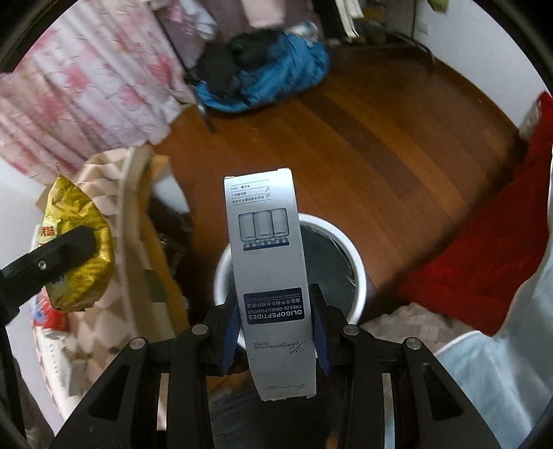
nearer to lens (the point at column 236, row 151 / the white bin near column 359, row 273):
white bin near column 359, row 273
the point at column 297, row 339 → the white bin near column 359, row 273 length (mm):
249
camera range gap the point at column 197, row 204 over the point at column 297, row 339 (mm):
662
